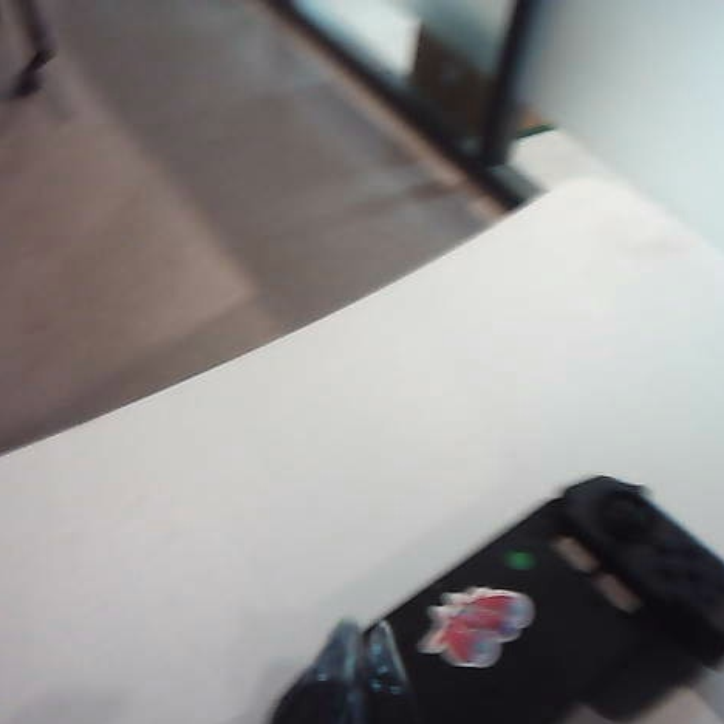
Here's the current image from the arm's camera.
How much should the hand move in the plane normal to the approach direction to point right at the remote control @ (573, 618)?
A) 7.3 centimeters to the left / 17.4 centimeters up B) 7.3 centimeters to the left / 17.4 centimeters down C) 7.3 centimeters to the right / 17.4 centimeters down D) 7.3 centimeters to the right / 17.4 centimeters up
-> C
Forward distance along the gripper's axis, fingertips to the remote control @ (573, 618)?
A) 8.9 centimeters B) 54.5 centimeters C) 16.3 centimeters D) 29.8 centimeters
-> C
